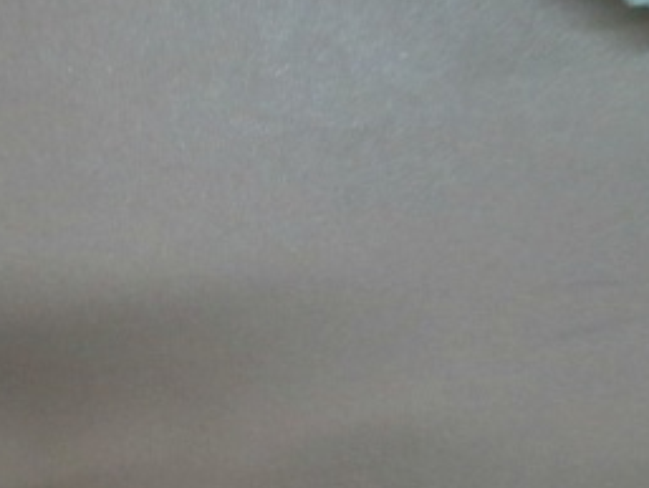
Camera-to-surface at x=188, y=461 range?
About 22.9cm.
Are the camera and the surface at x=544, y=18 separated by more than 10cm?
Yes.
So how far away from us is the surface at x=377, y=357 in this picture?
Looks like 23.5cm.
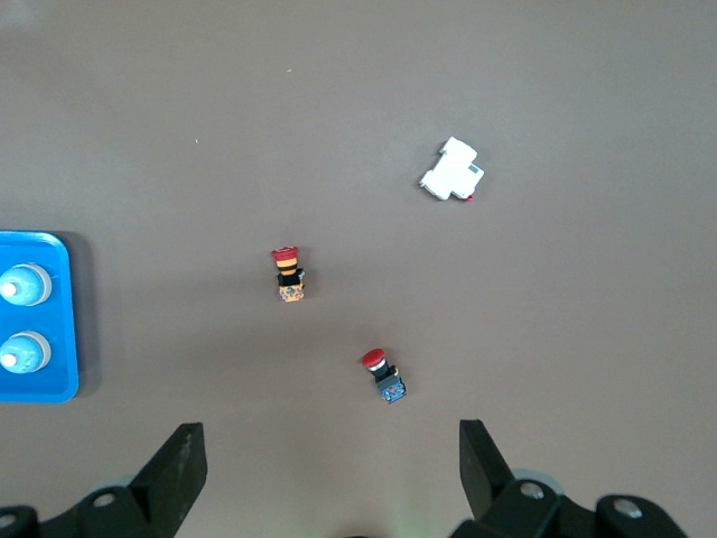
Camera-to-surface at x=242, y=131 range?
About 62.5cm.
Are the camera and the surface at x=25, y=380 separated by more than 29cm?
Yes.
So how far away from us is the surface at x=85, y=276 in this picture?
Looks like 66.1cm.
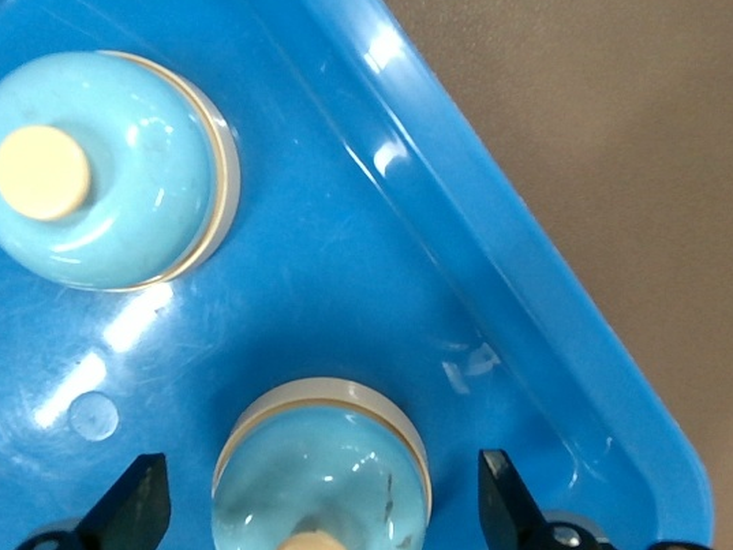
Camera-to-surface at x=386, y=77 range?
About 12.1cm.
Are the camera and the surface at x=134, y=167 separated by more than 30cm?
No.
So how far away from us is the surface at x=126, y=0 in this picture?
Looks like 14.5cm.
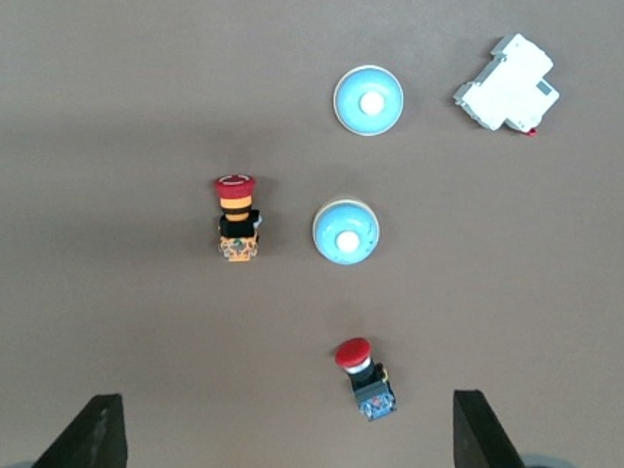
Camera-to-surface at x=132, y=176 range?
About 53.5cm.
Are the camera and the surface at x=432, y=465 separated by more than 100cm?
No.
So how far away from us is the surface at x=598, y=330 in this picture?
Looks like 58.0cm.
